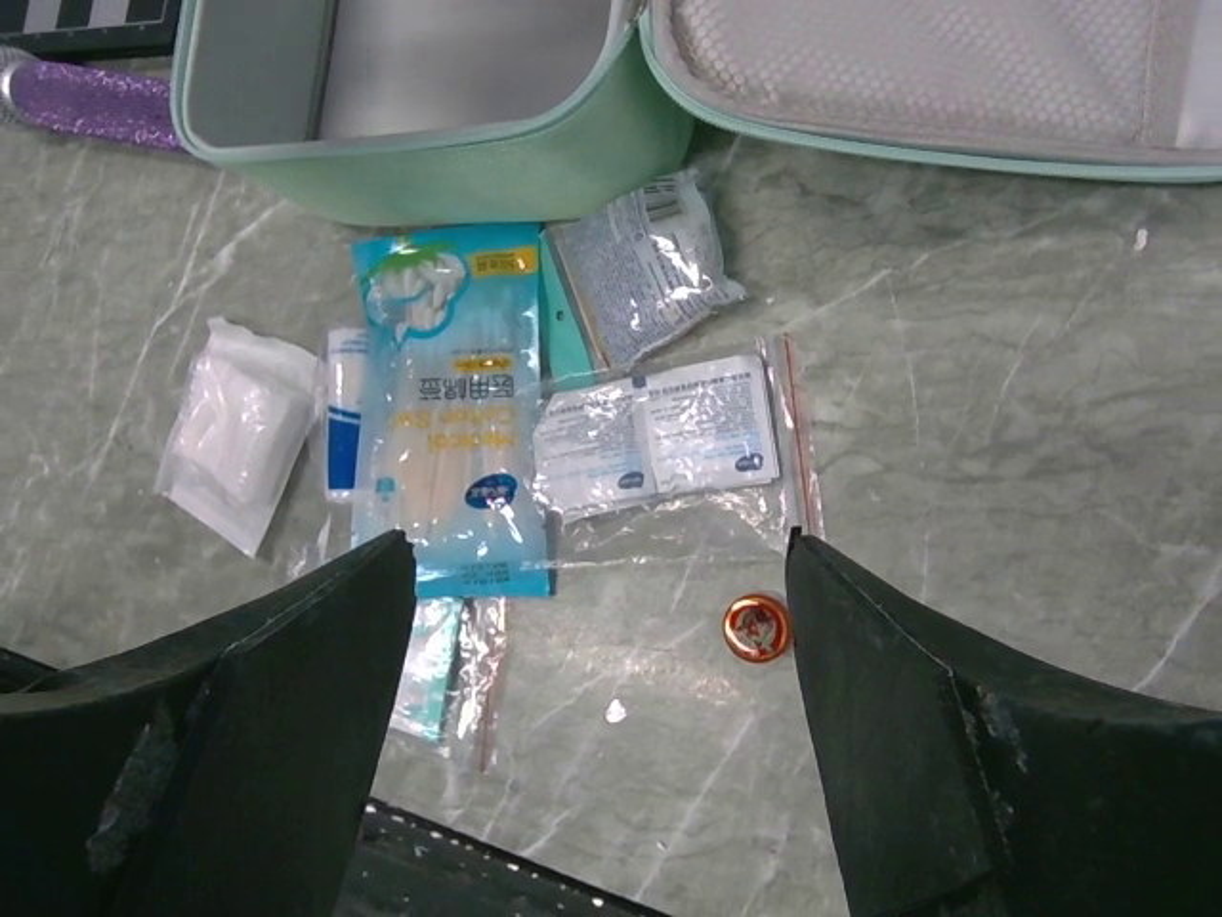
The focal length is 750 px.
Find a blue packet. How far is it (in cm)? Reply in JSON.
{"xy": [447, 295], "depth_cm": 34.7}
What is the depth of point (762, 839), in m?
0.286
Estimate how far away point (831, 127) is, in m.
0.234
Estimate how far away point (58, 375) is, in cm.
48.5
